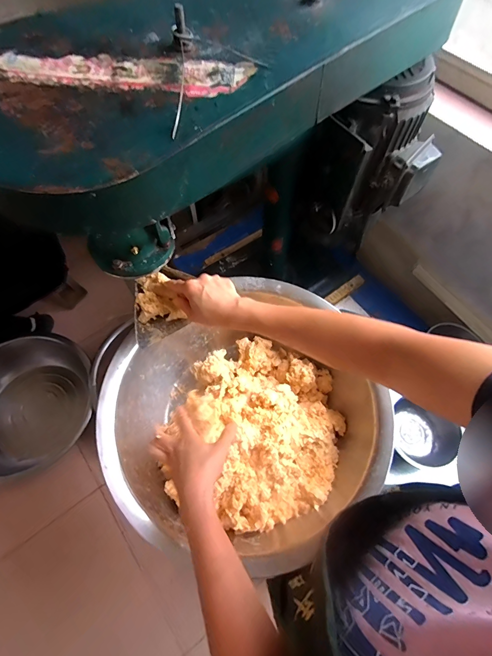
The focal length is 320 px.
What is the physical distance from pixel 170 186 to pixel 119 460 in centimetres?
39.4

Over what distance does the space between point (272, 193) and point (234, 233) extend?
419 millimetres

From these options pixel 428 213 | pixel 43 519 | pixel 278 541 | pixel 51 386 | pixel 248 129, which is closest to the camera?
pixel 248 129

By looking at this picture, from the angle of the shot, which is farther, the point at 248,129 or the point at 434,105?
the point at 434,105

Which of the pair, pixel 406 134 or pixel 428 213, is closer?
pixel 406 134

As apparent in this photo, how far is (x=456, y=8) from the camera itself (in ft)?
1.658

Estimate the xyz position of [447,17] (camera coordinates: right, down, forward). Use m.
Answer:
(0.319, -0.492, 0.511)

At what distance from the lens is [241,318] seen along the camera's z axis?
438mm

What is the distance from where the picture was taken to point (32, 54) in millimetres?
364

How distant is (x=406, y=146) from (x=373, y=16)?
0.254m

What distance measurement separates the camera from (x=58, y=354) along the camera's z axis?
1257mm

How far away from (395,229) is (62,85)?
0.860m

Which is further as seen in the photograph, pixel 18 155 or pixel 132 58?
pixel 132 58

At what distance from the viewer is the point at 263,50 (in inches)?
15.07

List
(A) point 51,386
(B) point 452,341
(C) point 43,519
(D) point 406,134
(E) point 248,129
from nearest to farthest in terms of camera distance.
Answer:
(B) point 452,341 → (E) point 248,129 → (D) point 406,134 → (C) point 43,519 → (A) point 51,386

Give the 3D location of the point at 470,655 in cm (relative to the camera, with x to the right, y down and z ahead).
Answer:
(11.8, 17.2, 16.9)

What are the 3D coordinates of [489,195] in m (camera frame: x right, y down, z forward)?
(0.510, -0.278, 0.674)

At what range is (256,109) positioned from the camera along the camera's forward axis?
35.8 centimetres

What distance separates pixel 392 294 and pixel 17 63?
99.6 cm

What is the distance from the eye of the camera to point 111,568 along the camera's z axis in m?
1.417

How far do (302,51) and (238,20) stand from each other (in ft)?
0.316

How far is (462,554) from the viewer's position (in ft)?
0.689

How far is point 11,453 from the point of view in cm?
124.3
